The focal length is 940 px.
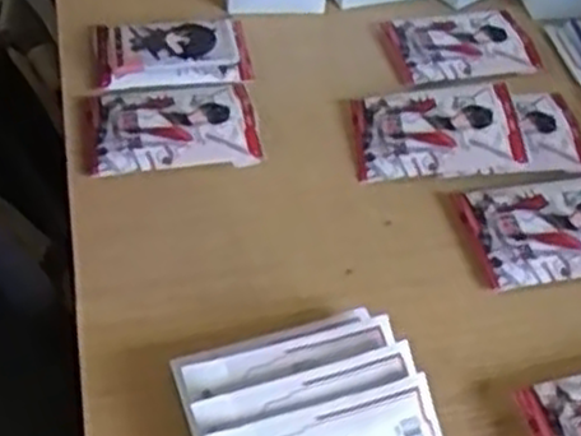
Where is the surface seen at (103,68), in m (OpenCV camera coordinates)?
(-0.129, -0.103, 0.643)

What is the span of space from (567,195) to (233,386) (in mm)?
256

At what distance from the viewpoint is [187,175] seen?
0.578 meters

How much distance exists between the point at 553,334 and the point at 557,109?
7.58 inches

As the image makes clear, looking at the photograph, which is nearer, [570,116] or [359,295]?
[359,295]

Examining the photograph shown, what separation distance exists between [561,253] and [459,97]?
12.6cm

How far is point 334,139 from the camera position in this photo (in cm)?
61.0

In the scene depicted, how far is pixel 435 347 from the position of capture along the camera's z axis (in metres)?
0.496

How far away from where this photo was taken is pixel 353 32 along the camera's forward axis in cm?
70.8

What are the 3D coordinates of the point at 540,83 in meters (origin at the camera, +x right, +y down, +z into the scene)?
(0.178, -0.096, 0.659)

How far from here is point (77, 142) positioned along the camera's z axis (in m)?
0.592

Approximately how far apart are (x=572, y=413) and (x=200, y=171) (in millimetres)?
258

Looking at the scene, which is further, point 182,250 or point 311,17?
point 311,17

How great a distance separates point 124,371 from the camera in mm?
479

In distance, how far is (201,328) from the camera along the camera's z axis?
1.647 feet

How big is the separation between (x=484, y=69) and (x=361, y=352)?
29.7 centimetres

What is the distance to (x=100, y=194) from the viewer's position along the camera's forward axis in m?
0.564

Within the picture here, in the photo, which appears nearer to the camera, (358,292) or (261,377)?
(261,377)

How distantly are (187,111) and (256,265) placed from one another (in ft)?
0.429

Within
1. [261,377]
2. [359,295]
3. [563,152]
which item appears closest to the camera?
[261,377]

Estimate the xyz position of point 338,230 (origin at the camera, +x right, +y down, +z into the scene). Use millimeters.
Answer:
(28, 7, 551)

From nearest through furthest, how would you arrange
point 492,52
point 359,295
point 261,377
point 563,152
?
point 261,377 → point 359,295 → point 563,152 → point 492,52

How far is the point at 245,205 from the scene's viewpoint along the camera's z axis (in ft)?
1.853
